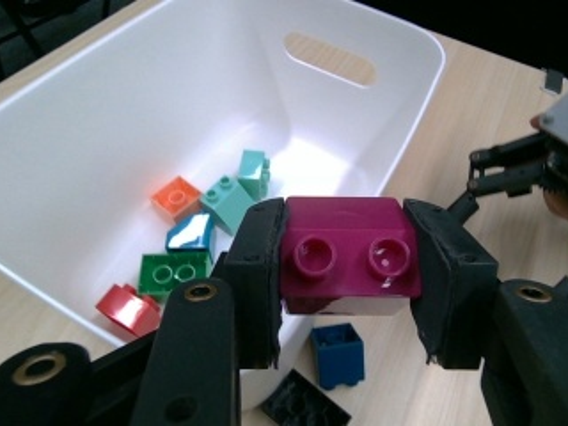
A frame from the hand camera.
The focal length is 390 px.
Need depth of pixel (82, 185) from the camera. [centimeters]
26.0 centimeters
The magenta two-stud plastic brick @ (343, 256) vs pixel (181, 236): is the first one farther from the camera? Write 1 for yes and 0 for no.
0
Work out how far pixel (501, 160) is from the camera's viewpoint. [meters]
0.265 meters
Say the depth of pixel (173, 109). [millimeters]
307 millimeters
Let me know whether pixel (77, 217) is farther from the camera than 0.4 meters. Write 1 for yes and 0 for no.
0
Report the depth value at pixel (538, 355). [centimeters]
5.2 centimeters
